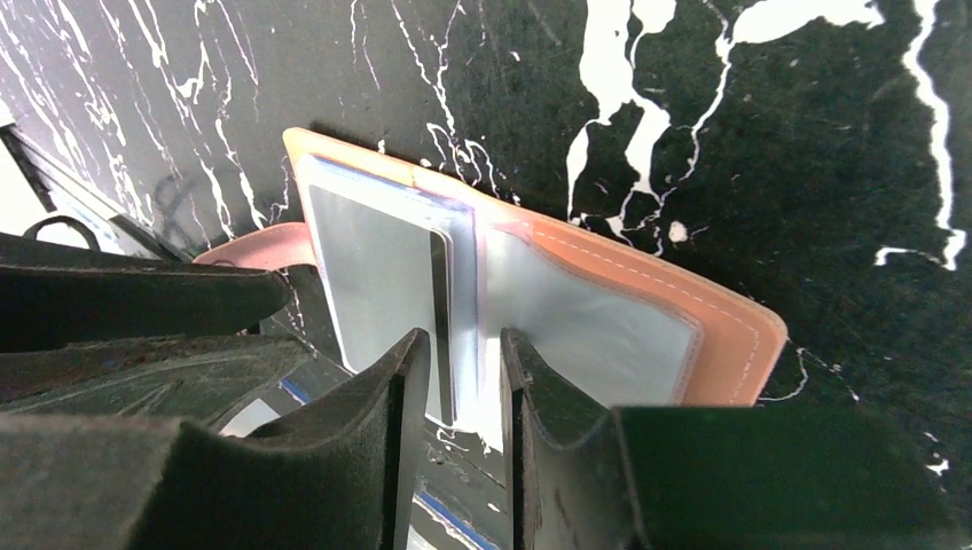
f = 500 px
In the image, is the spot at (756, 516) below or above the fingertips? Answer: below
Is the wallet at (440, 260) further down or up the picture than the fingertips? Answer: up
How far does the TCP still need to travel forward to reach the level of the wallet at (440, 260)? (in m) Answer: 0.011
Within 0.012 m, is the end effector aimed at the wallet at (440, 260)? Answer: nope
